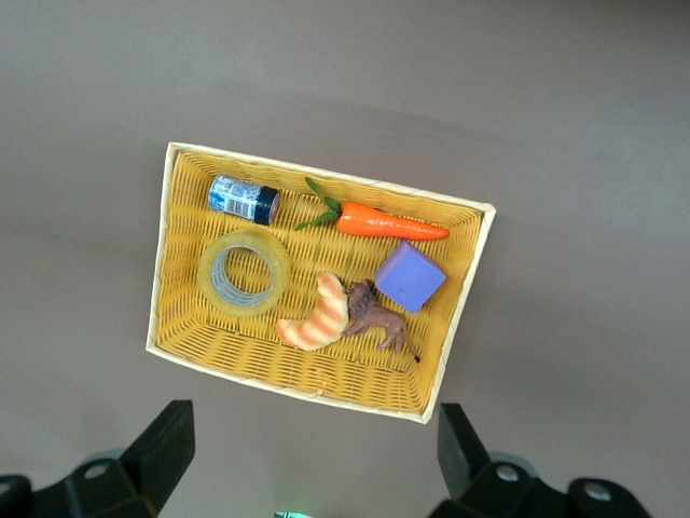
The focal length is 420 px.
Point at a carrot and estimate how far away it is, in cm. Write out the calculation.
Position in the image: (358, 218)
Opposite edges: (329, 209), (446, 235)
Apparent size = sqrt((446 - 329)^2 + (235 - 209)^2) = 120 px
Physical size ≈ 15.4 cm
Depth = focal length * physical size / apparent size = 420 * 15.4 / 120 = 53.9 cm
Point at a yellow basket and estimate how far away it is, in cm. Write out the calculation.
Position in the image: (348, 375)
Opposite edges: (157, 253), (459, 314)
Apparent size = sqrt((459 - 157)^2 + (314 - 253)^2) = 308 px
Physical size ≈ 38.3 cm
Depth = focal length * physical size / apparent size = 420 * 38.3 / 308 = 52.2 cm
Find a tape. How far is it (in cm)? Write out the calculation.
Position in the image: (229, 299)
Opposite edges: (198, 273), (289, 273)
Apparent size = 289 - 198 = 91 px
Physical size ≈ 11.5 cm
Depth = focal length * physical size / apparent size = 420 * 11.5 / 91 = 53.1 cm
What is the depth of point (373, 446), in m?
0.63
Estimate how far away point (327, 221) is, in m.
0.56
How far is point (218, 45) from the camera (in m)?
0.53
